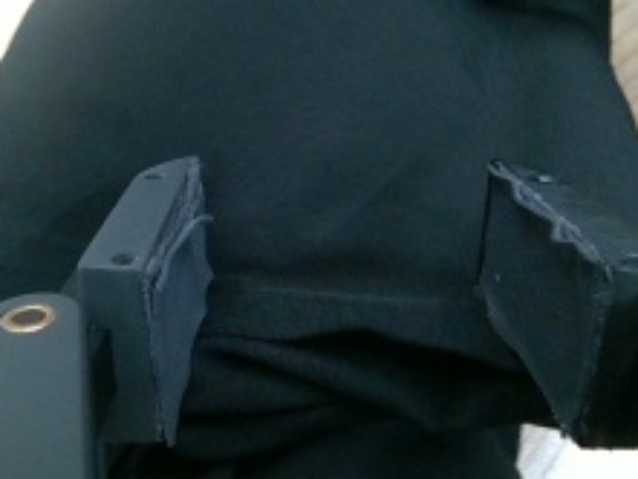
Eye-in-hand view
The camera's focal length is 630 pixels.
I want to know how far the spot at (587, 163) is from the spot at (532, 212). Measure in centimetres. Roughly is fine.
That's roughly 5 cm.
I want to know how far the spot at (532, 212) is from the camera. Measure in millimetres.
I'd estimate 88 mm.
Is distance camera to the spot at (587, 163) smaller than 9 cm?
Nope
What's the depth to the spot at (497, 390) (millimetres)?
It's 110 mm away.
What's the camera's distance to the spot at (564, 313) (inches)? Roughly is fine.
Looks like 3 in.
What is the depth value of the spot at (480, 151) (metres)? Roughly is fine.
0.13 m from the camera.
